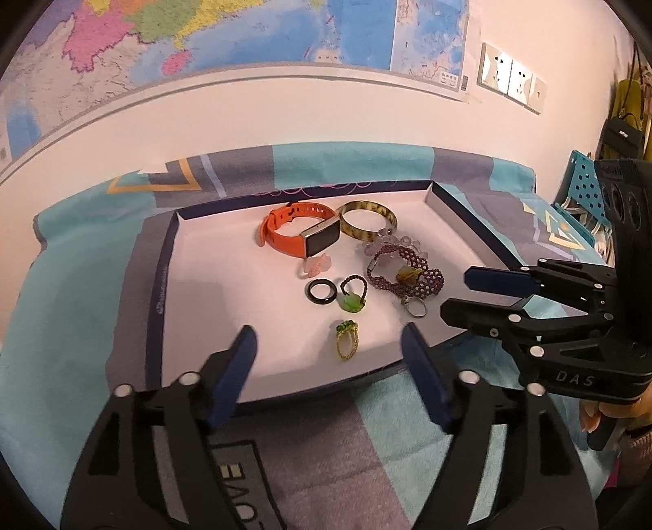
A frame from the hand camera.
Input: gripper aperture needed for the orange smartwatch?
Output: Best guess: 0.070m.
Input: How far away from the viewer does the orange smartwatch sit?
Output: That's 0.207m.
